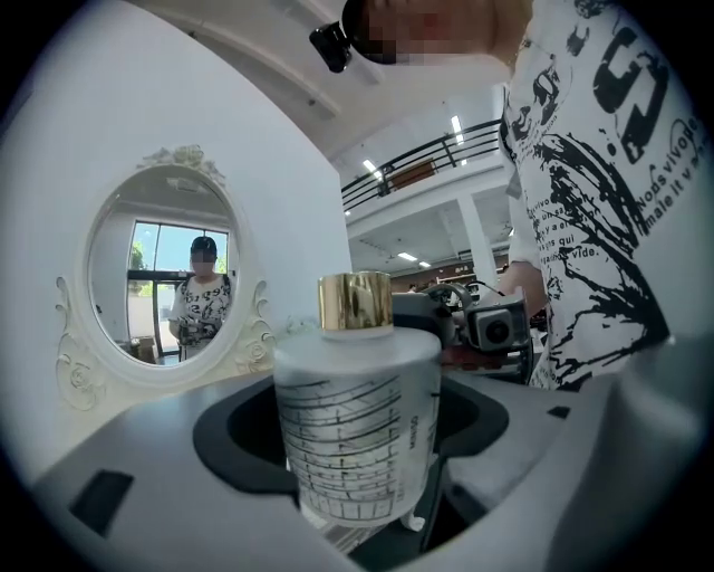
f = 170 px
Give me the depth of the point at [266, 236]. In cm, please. about 58.9 centimeters
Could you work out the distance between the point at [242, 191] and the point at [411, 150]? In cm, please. about 429.6 centimeters
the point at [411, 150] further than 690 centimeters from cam no
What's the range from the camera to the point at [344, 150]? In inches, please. about 143.8 inches
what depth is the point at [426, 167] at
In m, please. about 3.054 meters
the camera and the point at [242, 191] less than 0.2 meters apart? no
